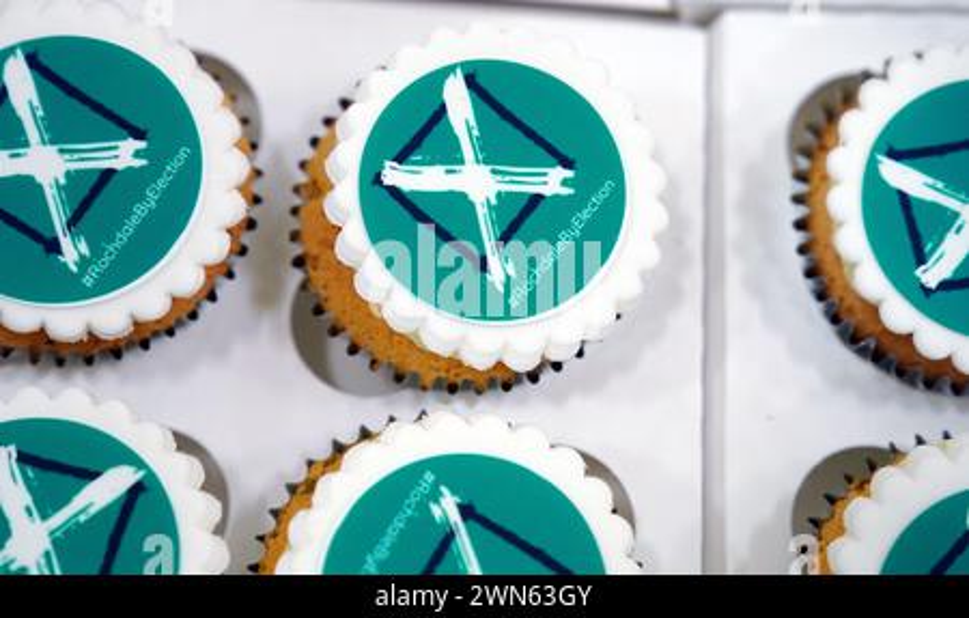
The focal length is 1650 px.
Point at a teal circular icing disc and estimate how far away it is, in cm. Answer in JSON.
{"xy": [464, 524], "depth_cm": 32.0}
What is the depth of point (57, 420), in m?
0.326
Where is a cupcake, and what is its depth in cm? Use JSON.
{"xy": [448, 509], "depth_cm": 32.1}
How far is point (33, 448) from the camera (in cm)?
32.3
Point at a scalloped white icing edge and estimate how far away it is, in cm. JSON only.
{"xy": [453, 442], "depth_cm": 32.6}
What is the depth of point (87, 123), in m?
0.334
